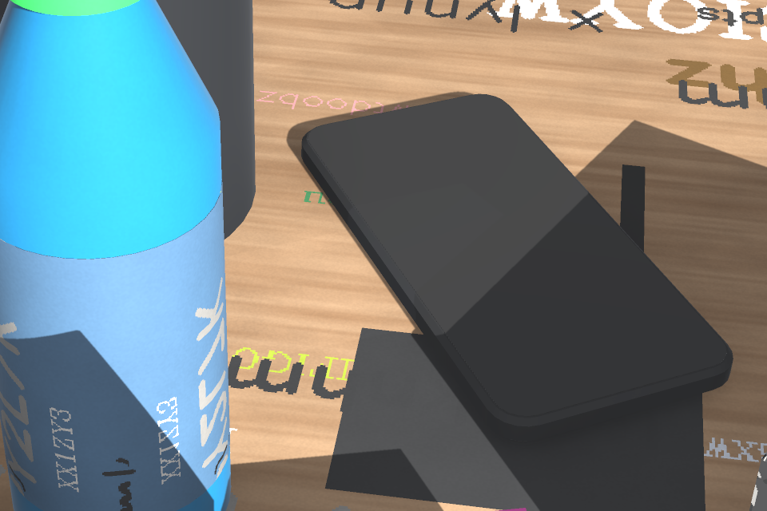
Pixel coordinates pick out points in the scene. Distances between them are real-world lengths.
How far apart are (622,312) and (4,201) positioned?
19.0cm

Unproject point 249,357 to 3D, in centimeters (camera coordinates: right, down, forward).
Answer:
(-3.6, 2.7, 44.4)

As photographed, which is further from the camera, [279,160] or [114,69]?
[279,160]

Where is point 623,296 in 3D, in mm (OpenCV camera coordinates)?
(66, 11, 457)

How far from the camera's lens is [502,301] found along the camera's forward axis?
0.454 meters

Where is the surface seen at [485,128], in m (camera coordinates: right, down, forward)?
(0.032, -0.040, 0.524)

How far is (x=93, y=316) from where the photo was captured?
337 millimetres

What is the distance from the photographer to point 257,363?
44.2 cm

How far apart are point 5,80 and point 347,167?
0.194 metres

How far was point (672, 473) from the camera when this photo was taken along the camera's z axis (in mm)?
414

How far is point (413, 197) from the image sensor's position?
19.37 inches

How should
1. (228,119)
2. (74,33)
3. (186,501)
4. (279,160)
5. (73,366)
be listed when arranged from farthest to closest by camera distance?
(279,160) → (228,119) → (186,501) → (73,366) → (74,33)

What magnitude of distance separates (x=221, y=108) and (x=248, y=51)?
0.064 ft

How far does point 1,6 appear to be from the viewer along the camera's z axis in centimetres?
42.0

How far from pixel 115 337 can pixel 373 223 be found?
0.151 m

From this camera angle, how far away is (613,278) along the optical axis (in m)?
0.464

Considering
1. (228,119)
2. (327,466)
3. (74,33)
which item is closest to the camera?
(74,33)

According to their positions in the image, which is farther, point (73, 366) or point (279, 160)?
point (279, 160)

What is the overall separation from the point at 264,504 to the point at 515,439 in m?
0.066

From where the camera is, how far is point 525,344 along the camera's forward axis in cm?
43.9

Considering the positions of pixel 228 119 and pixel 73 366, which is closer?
pixel 73 366

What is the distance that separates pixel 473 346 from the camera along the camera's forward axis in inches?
17.25

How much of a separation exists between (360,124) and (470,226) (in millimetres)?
62
